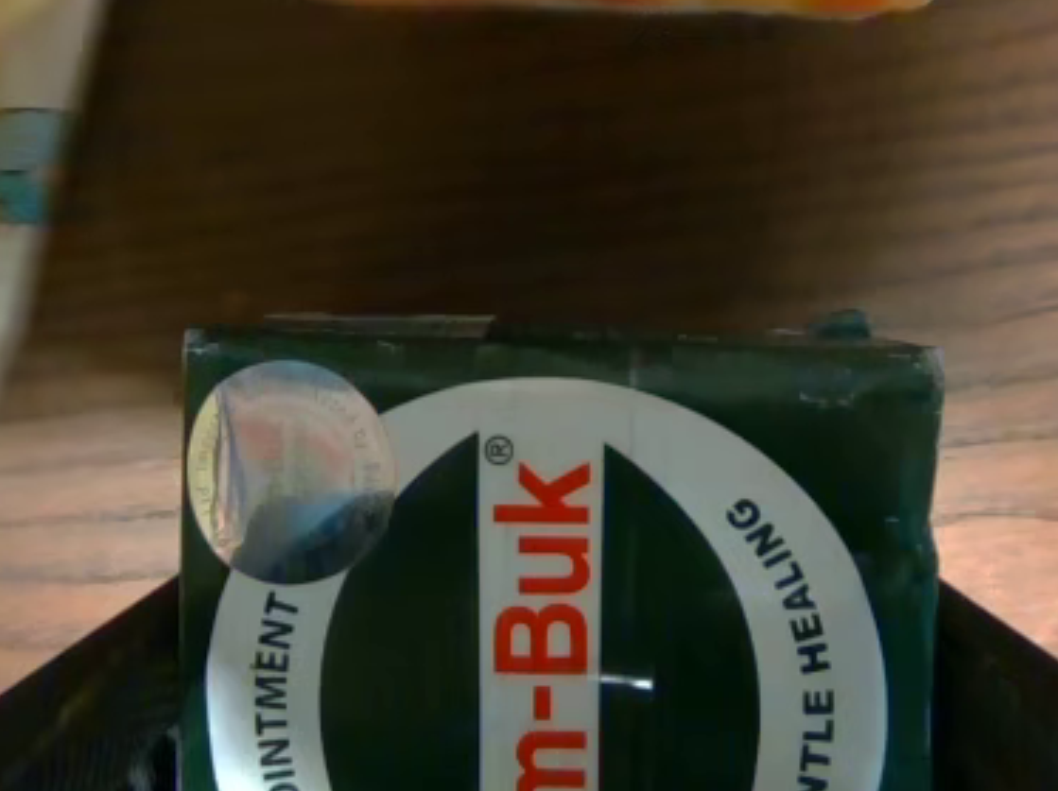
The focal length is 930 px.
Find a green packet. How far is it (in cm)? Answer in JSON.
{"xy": [565, 585], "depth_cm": 6.8}
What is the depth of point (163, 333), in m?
0.11
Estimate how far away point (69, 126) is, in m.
0.10
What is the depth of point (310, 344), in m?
0.07
